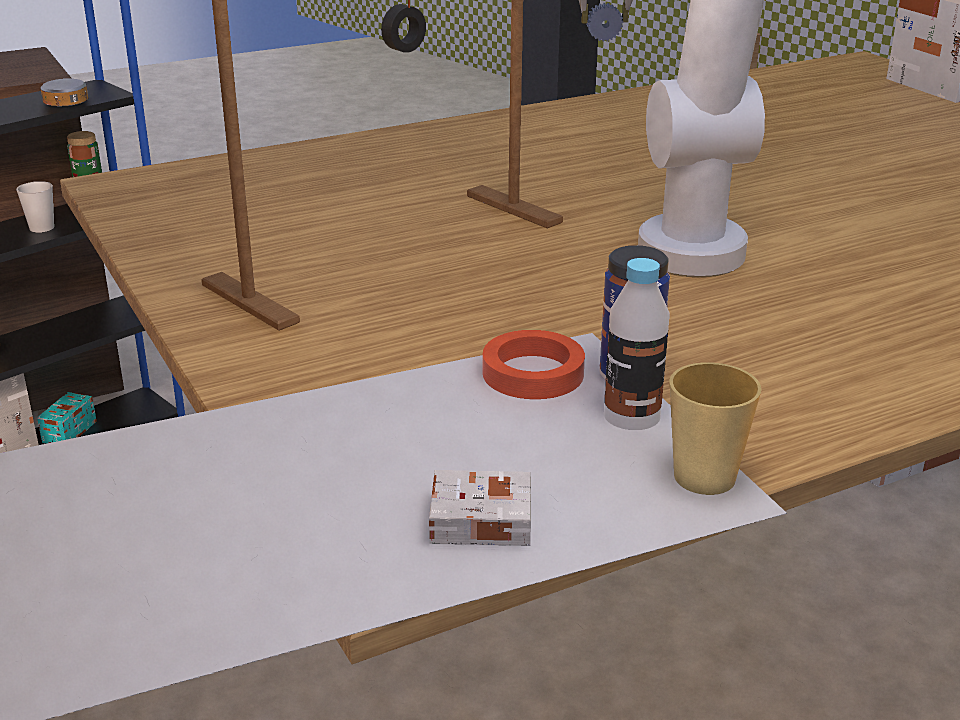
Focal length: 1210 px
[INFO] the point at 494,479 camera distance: 3 feet
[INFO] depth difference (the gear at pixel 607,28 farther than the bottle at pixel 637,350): 2 feet
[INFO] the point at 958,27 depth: 7 feet
